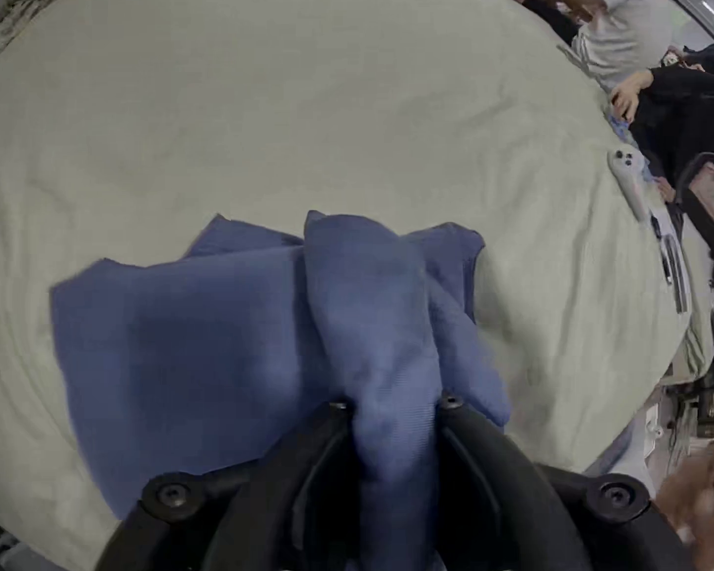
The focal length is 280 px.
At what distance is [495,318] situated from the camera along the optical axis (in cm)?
17.4

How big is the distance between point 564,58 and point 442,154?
70.9 centimetres

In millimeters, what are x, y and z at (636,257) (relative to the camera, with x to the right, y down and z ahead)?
(388, -30, 258)

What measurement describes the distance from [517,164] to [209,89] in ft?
0.89

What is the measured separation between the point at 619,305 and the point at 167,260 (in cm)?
40.5

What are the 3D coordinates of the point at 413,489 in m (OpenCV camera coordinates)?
(0.016, 0.066, 0.074)

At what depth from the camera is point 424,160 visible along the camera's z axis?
18.6cm

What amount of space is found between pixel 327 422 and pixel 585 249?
28.6 centimetres

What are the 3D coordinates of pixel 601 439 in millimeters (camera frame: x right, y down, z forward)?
(231, 162, 177)

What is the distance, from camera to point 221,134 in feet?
0.50

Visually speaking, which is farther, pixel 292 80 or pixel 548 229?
pixel 548 229

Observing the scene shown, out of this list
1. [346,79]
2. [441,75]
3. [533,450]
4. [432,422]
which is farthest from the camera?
[441,75]

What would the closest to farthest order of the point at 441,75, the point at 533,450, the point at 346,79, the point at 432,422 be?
the point at 432,422 < the point at 533,450 < the point at 346,79 < the point at 441,75

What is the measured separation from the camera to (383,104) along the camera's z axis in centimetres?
19.0

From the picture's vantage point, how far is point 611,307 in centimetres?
21.4

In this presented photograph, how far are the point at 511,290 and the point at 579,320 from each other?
0.295ft

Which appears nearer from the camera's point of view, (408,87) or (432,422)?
(432,422)

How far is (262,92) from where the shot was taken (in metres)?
0.17

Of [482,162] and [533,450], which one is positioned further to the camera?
[482,162]

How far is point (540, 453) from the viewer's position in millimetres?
158

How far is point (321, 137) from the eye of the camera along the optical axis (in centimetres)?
16.9

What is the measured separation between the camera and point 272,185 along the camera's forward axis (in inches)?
6.04

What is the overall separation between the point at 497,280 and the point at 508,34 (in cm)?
53.3
